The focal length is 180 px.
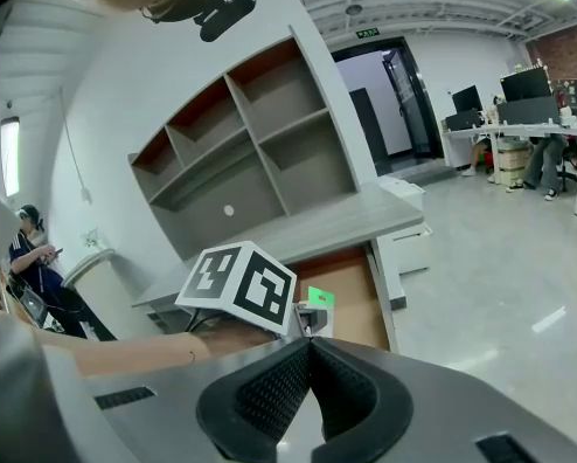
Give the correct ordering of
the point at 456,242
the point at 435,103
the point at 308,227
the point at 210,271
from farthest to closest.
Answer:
1. the point at 435,103
2. the point at 456,242
3. the point at 308,227
4. the point at 210,271

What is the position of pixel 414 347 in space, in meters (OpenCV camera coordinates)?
(0.567, 0.536, 0.585)

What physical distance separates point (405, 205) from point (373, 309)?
21.2 centimetres

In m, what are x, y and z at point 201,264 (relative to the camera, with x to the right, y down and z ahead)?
(-0.085, 0.031, 0.166)

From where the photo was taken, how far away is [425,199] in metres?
1.851

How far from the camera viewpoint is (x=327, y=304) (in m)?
0.272

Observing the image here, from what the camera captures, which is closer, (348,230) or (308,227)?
(348,230)

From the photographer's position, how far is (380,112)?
9.286 feet

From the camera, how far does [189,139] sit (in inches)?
27.48

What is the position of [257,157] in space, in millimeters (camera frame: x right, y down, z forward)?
(-126, -293, 686)

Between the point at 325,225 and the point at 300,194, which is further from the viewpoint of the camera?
the point at 300,194

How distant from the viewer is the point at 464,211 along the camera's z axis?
125.1 centimetres

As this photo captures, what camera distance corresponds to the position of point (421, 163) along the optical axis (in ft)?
8.277

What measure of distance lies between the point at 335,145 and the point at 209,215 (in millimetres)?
642

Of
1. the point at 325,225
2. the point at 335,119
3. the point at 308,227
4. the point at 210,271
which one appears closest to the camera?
the point at 210,271

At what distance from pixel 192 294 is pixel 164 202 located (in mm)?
882

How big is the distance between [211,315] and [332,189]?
2.001 feet

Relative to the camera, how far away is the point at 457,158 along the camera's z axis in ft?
6.899

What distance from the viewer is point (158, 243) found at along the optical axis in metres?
1.003

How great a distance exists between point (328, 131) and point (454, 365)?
3.520 ft

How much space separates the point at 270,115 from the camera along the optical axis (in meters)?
0.609

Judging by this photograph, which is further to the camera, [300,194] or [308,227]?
[300,194]

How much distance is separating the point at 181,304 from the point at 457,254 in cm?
147.1
